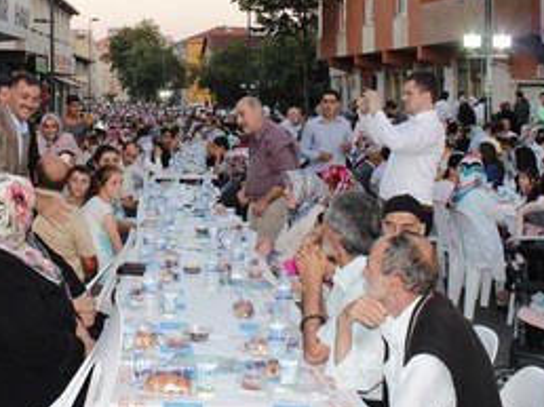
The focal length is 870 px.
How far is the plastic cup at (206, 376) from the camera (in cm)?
349.6
